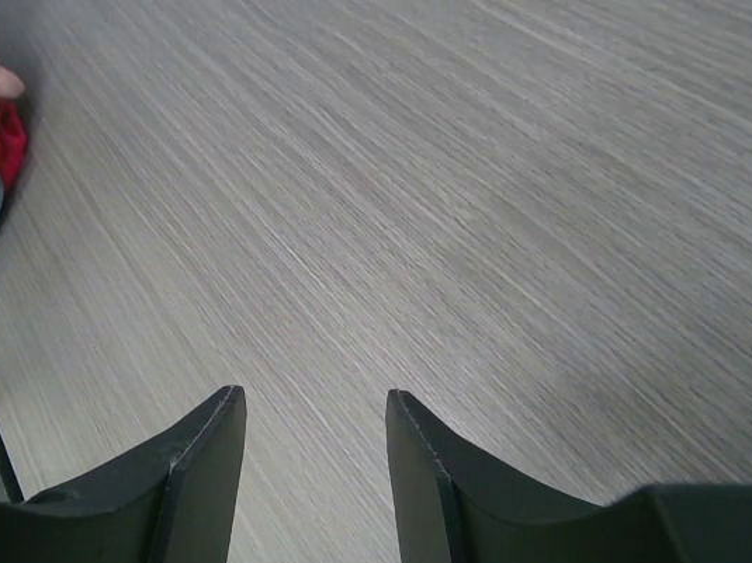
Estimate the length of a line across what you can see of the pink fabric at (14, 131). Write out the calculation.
Physical size ≈ 7.2 cm
Edges: (14, 104), (14, 183)
Apparent size = 183 - 104 = 79 px
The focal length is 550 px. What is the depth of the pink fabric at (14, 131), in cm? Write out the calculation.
Distance = focal length * physical size / apparent size = 550 * 7.2 / 79 = 50.1 cm
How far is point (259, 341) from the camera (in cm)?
33.0
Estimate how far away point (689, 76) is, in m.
0.21
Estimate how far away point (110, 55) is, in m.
0.45
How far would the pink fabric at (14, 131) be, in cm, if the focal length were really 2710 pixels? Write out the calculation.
Distance = focal length * physical size / apparent size = 2710 * 7.2 / 79 = 247.0 cm
